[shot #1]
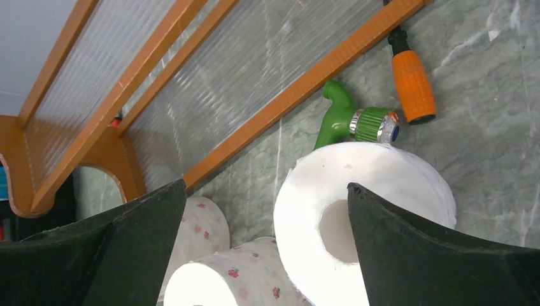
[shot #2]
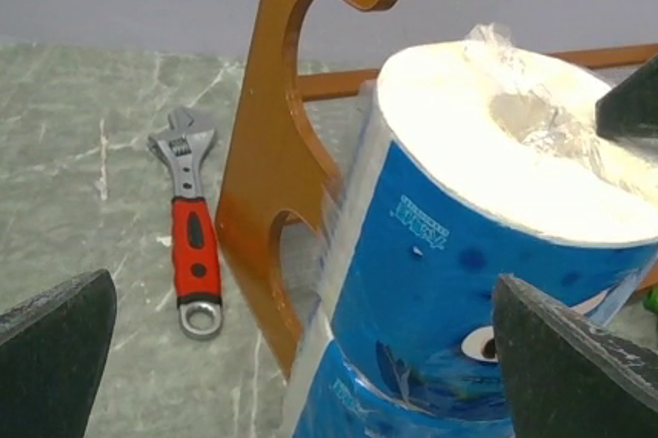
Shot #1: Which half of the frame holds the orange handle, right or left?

Right

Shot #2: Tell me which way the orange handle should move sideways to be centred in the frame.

Right

